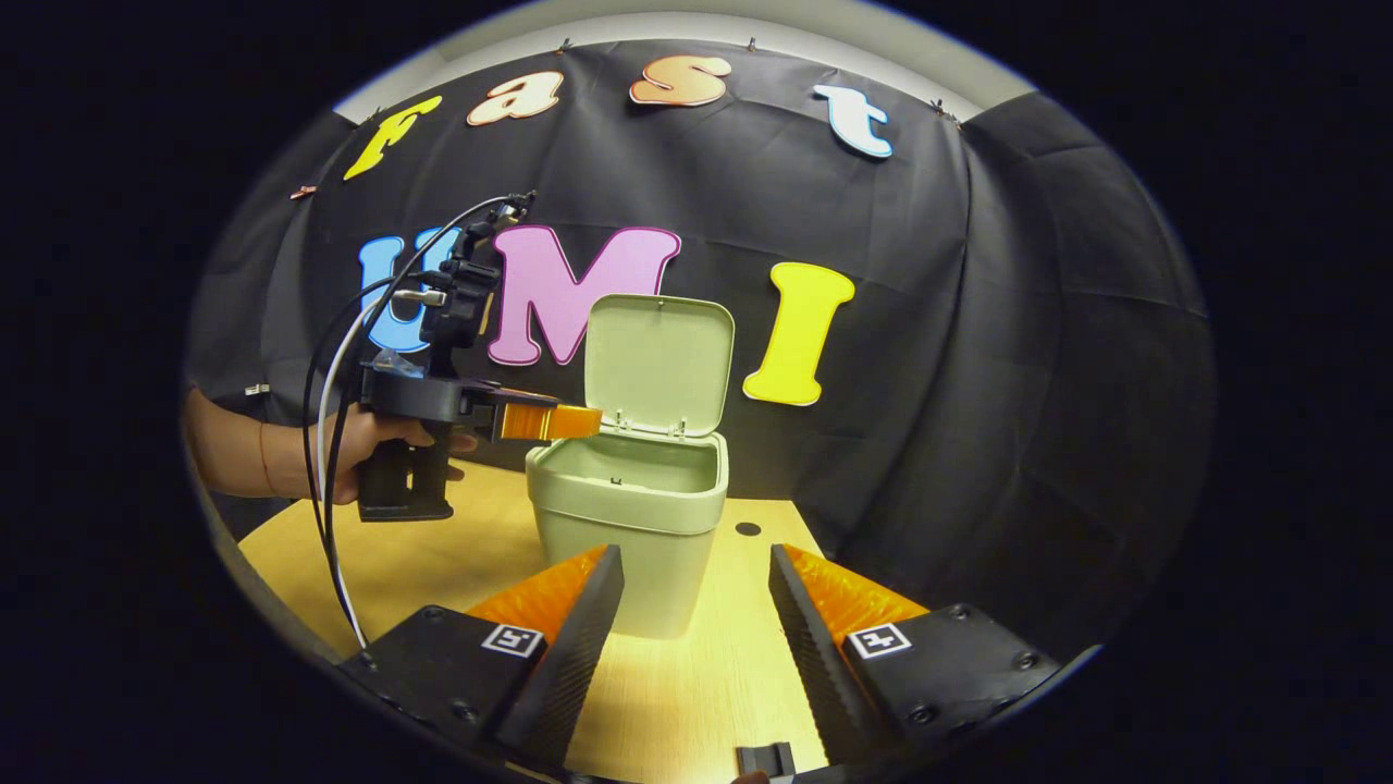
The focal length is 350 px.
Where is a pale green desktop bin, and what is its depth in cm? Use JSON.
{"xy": [606, 486], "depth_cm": 29.3}
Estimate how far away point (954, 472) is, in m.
0.597
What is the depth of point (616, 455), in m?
0.502
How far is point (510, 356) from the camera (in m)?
0.611
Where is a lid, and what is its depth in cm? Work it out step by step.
Pixel: (660, 339)
Edge pixels: (585, 356), (729, 371)
Span in pixels = √((729 − 585)² + (371 − 356)²) = 145 px
Physical span ≈ 19.4 cm
Depth = focal length × physical span / span in pixels = 350 × 19.4 / 145 = 46.8 cm
